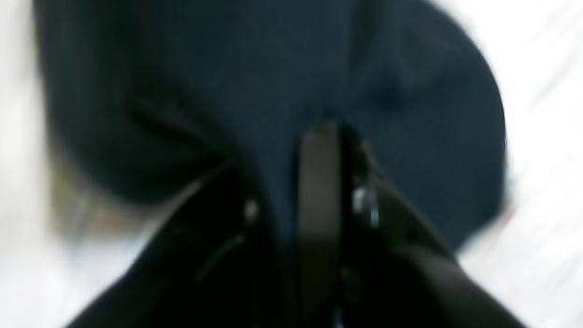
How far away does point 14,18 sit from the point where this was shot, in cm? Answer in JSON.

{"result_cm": 22.2}

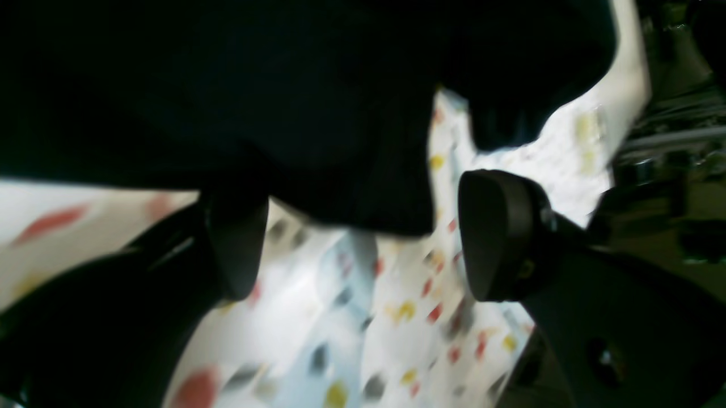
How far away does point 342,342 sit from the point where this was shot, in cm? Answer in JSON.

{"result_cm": 12.6}

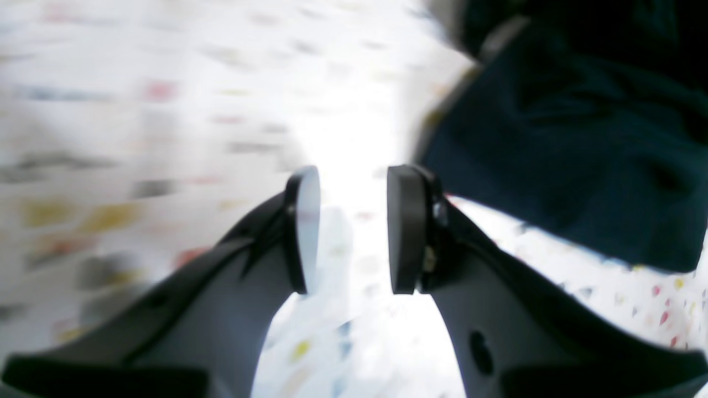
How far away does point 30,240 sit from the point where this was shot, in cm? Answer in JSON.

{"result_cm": 12.0}

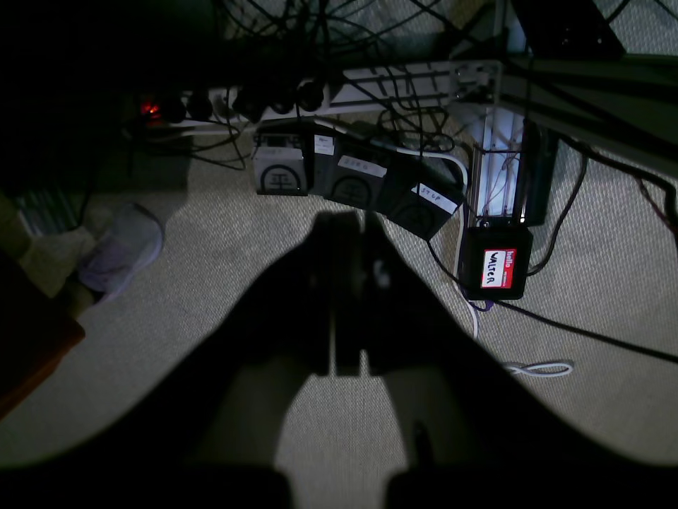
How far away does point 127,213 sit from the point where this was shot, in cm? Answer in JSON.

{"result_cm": 68.7}

